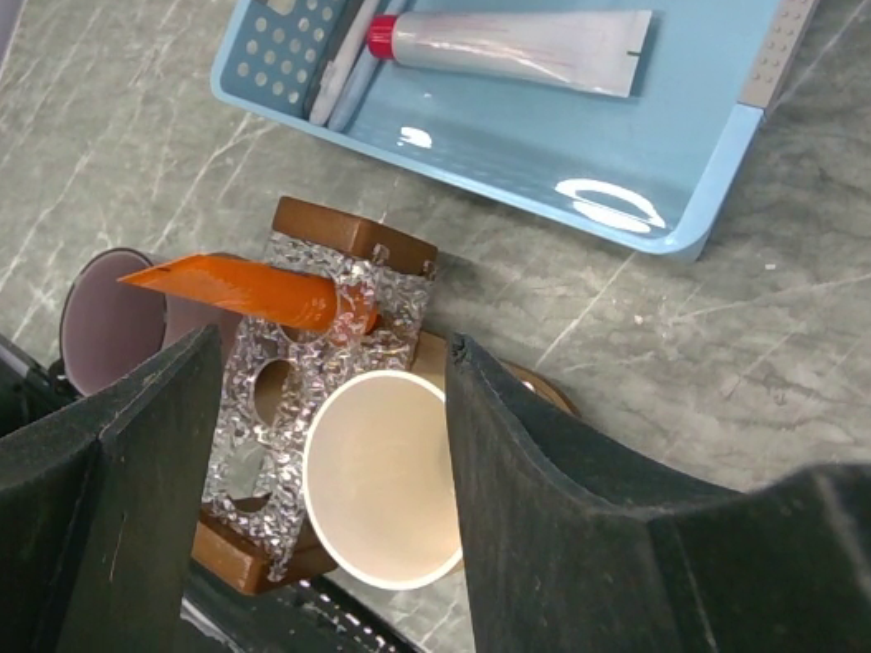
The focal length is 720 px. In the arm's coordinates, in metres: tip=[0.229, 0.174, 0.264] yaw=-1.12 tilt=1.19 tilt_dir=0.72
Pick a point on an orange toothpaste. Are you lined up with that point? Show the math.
Orange toothpaste: at (240, 290)
Going straight down, the gripper lands at: (632, 390)
Gap right in the image ≈ -0.124 m
Gap up in the image ≈ 0.040 m
Image right, in the arm's axes = (cos(yaw), sin(yaw)) = (cos(-1.12), sin(-1.12)) = (0.436, -0.900)
Image up, in the arm's axes = (-sin(yaw), cos(yaw)) = (0.900, 0.436)
Move = gap right * image right + gap up * image up = -0.124 * (0.436, -0.900) + 0.040 * (0.900, 0.436) = (-0.018, 0.129) m
Target = tip + move = (0.229, 0.174) + (-0.018, 0.129) = (0.211, 0.303) m
Distance to move = sqrt((-0.018)^2 + 0.129^2) = 0.130 m
Lined up (within 0.02 m)? 0.130 >= 0.02, so no
